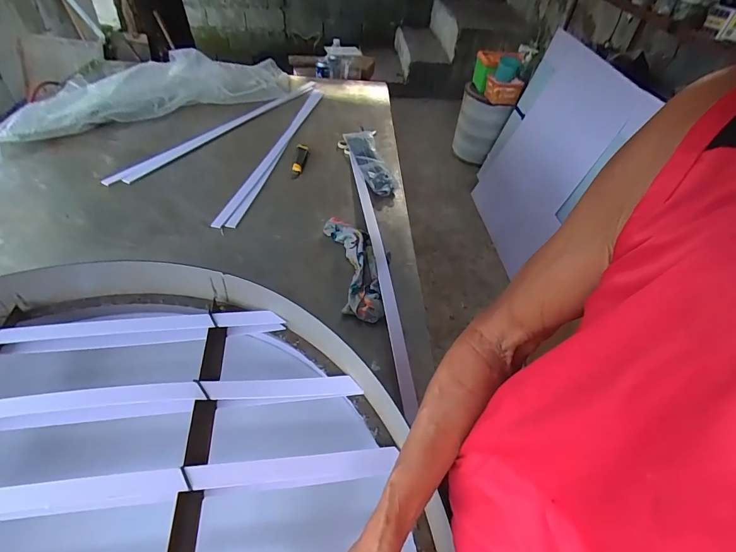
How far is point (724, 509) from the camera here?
16.6 cm

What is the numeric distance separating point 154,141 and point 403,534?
1378 millimetres

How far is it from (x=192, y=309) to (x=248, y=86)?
3.508ft

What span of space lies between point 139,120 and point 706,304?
1496 mm

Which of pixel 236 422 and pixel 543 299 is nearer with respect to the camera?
pixel 543 299

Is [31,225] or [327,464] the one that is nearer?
[327,464]

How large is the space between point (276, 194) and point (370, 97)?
839 mm

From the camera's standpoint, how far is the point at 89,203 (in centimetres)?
95.6

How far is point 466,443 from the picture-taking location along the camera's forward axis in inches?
15.31

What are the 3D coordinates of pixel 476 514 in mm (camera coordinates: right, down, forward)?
(102, 223, 365)

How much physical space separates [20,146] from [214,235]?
0.702 metres

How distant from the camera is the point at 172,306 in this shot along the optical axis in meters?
0.679

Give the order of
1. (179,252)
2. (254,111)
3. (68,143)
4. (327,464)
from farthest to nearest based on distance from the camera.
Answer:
(254,111)
(68,143)
(179,252)
(327,464)

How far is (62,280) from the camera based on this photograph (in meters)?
0.627

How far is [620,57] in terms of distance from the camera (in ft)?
7.120

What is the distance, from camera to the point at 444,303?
1.843 meters

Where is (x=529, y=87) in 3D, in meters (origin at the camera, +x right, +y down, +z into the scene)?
(0.969, -1.132, 2.343)

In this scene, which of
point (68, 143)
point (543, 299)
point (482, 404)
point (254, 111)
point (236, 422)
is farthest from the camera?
point (254, 111)

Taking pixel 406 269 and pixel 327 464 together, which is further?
pixel 406 269

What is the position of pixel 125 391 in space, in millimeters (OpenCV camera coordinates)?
(-324, 154, 522)

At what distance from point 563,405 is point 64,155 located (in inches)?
56.25

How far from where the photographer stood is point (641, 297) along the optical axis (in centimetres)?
22.1

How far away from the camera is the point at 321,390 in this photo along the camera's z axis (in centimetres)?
57.6
